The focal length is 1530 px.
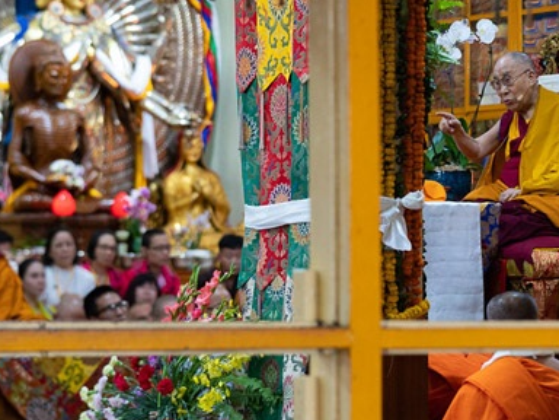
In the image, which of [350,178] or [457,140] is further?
[457,140]

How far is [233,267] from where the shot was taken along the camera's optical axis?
6.92 metres

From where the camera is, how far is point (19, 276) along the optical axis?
10.8 meters

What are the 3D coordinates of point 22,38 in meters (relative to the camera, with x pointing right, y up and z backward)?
(-2.32, 1.54, -13.87)

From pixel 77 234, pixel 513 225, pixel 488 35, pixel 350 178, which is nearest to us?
pixel 350 178

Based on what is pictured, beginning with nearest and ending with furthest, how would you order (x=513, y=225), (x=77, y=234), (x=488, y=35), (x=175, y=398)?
(x=175, y=398)
(x=513, y=225)
(x=488, y=35)
(x=77, y=234)

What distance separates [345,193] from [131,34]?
39.5 ft

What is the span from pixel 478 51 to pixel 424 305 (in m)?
3.27

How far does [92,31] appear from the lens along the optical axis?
14170 millimetres

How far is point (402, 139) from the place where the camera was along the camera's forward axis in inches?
265

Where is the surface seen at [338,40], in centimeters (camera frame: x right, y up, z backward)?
(10, 28, -249)

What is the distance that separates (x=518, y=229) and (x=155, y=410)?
230 centimetres

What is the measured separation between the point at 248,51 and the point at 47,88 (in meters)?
6.33

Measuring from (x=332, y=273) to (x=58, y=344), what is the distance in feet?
1.48

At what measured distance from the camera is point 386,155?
659 centimetres

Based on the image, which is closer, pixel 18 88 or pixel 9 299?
pixel 9 299

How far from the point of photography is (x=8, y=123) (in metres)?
13.4

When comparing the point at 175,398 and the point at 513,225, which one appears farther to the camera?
the point at 513,225

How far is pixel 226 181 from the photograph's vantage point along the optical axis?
14.5 m

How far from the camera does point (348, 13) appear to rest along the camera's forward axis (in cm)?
246

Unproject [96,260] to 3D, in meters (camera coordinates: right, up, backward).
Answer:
(-1.42, -0.39, -11.95)

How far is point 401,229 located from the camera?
6.53m

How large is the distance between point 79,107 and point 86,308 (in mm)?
4084
